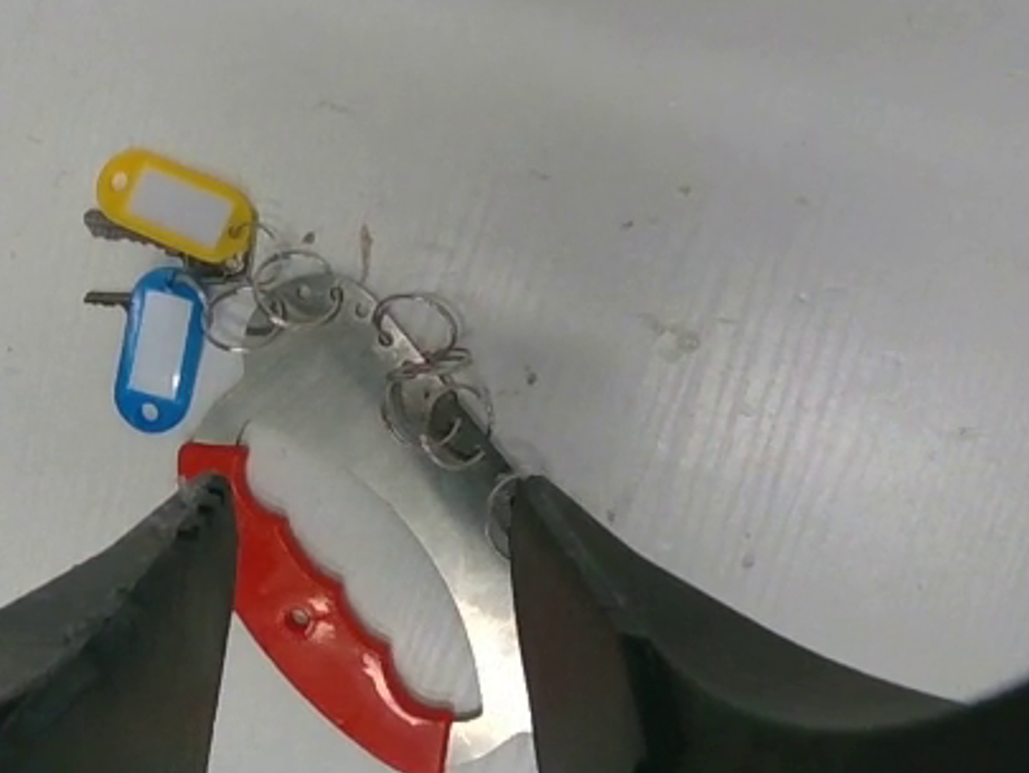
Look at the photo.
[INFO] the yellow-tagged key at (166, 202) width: 2.3cm.
